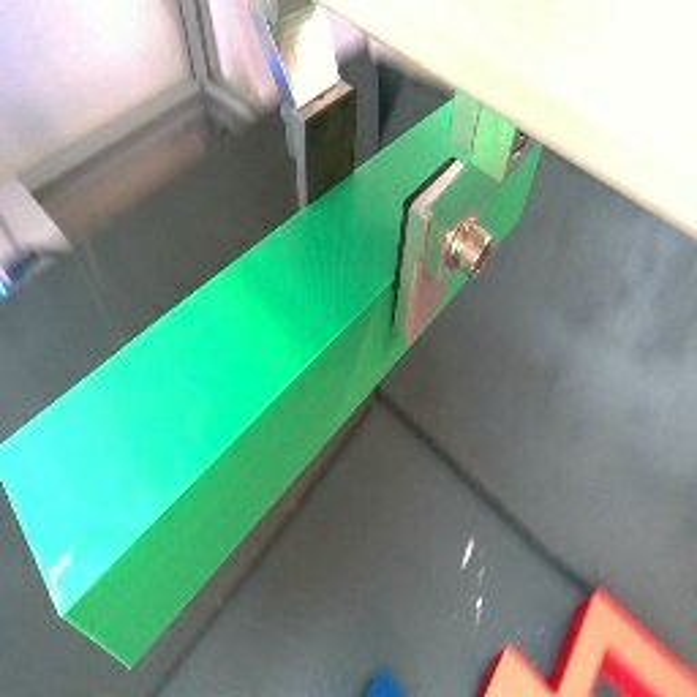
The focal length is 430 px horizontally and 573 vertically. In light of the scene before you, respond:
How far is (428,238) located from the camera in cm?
12.4

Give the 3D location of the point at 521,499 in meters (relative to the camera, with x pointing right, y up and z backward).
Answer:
(0.141, -0.086, -0.330)

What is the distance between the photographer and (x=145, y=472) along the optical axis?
10.7 centimetres

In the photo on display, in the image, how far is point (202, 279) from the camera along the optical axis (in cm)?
30.1

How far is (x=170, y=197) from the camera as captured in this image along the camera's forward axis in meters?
0.286

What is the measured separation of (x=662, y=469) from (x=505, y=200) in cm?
20.6

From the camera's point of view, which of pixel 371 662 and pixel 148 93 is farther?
pixel 148 93

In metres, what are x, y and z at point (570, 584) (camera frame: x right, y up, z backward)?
(0.173, -0.131, -0.317)

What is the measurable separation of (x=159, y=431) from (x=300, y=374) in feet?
0.130

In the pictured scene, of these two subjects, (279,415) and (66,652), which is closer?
(279,415)

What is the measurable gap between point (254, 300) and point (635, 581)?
312 mm

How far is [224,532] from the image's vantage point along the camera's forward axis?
0.426ft

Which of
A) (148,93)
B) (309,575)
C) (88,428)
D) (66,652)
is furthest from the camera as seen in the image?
(148,93)

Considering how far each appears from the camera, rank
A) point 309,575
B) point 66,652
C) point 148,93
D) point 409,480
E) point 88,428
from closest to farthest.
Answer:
point 88,428 → point 66,652 → point 309,575 → point 409,480 → point 148,93

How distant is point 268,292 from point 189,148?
0.674 meters

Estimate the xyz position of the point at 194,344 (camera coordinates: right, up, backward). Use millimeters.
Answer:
(-43, 2, -126)

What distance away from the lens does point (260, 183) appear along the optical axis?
0.323 m

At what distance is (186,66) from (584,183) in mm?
644

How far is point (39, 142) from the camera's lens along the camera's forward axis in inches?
23.25

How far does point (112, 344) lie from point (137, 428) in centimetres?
18.1

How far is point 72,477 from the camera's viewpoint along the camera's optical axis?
0.106m

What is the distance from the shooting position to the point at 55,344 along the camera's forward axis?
0.823 ft
